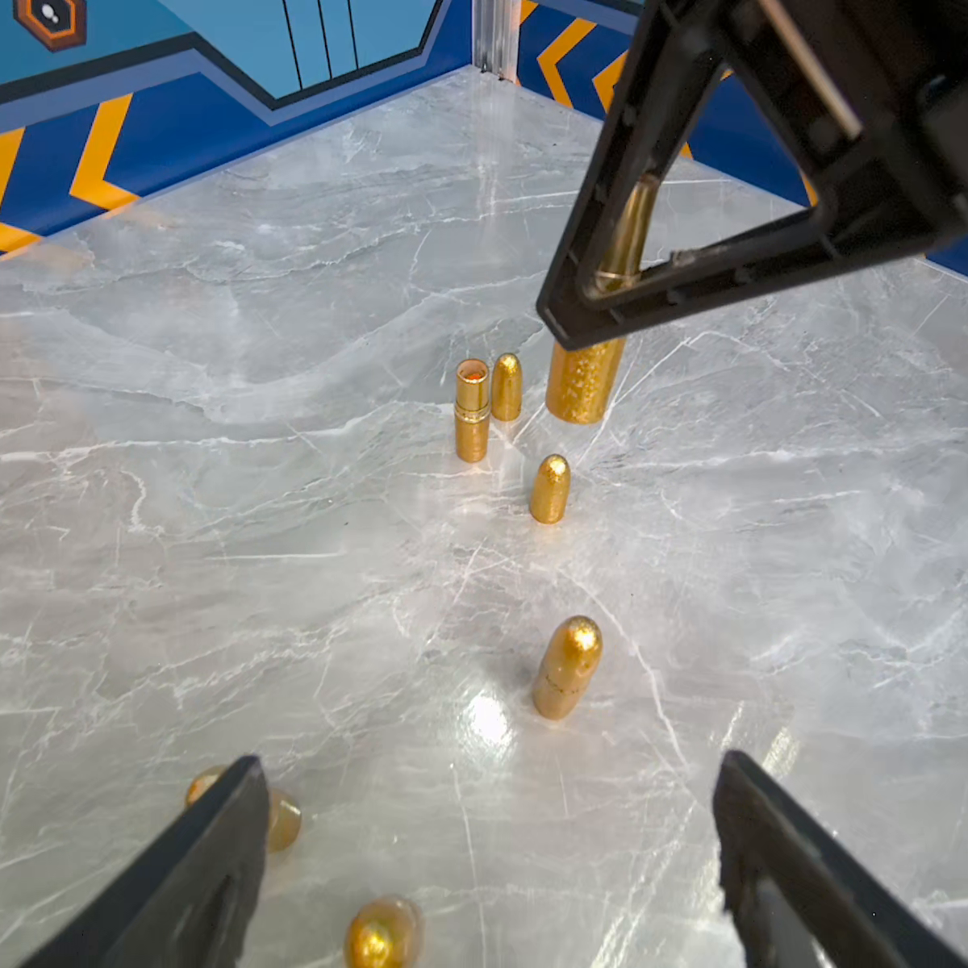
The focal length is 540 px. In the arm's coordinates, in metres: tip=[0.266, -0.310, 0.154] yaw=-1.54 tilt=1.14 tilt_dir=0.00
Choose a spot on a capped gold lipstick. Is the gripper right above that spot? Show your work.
Capped gold lipstick: at (567, 667)
Where the gripper would land: (474, 860)
Gap right in the picture ≈ 0.030 m
Gap up in the picture ≈ 0.047 m
Picture right, in the arm's axes = (cos(yaw), sin(yaw)) = (cos(-1.54), sin(-1.54)) = (0.031, -1.000)
Picture up, in the arm's axes = (-sin(yaw), cos(yaw)) = (1.000, 0.031)
Move = gap right · picture right + gap up · picture up = 0.030 · (0.031, -1.000) + 0.047 · (1.000, 0.031) = (0.048, -0.029) m
Target = tip + move = (0.266, -0.310) + (0.048, -0.029) = (0.314, -0.339) m
Length of the move = √(0.048² + (-0.029)²) = 0.056 m
Lined up (within 0.02 m)? 0.056 ≥ 0.02, so no
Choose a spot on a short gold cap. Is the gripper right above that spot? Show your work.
Short gold cap: at (550, 488)
Where the gripper would land: (474, 860)
Gap right in the picture ≈ 0.035 m
Gap up in the picture ≈ 0.143 m
Picture right, in the arm's axes = (cos(yaw), sin(yaw)) = (cos(-1.54), sin(-1.54)) = (0.031, -1.000)
Picture up, in the arm's axes = (-sin(yaw), cos(yaw)) = (1.000, 0.031)
Move = gap right · picture right + gap up · picture up = 0.035 · (0.031, -1.000) + 0.143 · (1.000, 0.031) = (0.144, -0.031) m
Target = tip + move = (0.266, -0.310) + (0.144, -0.031) = (0.410, -0.341) m
Length of the move = √(0.144² + (-0.031)²) = 0.147 m
Lined up (within 0.02 m)? 0.147 ≥ 0.02, so no
